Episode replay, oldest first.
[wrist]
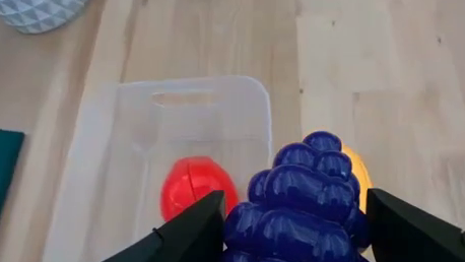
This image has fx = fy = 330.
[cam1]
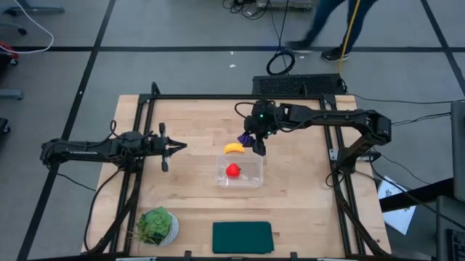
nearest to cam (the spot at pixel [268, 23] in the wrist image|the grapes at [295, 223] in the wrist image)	the grapes at [295, 223] in the wrist image
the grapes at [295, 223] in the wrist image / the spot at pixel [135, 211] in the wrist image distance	248mm
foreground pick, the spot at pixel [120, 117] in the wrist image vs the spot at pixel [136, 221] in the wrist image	the spot at pixel [136, 221] in the wrist image
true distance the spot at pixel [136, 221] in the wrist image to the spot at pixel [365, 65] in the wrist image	261mm
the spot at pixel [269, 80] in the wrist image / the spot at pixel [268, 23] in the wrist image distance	73mm
